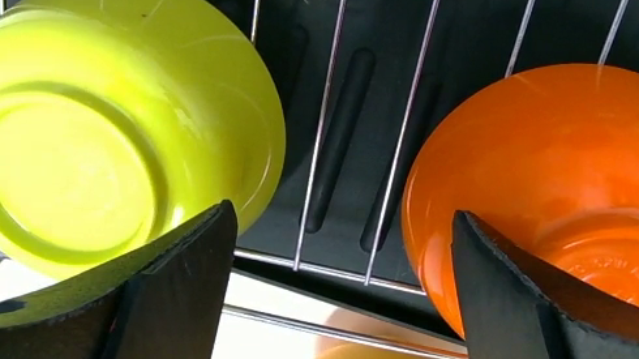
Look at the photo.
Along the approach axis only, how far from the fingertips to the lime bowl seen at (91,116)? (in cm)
1.4 centimetres

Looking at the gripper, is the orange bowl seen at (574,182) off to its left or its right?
Right

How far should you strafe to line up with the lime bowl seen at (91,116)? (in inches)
Left: 2.7 inches

